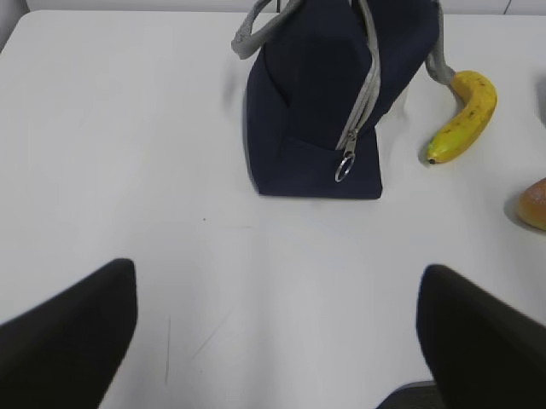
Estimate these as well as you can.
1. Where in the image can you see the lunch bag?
x=328, y=95
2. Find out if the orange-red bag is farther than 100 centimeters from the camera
no orange-red bag in view
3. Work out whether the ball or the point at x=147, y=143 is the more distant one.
ball not found
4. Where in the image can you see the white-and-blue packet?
not in frame
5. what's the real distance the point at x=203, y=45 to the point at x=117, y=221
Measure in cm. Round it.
32
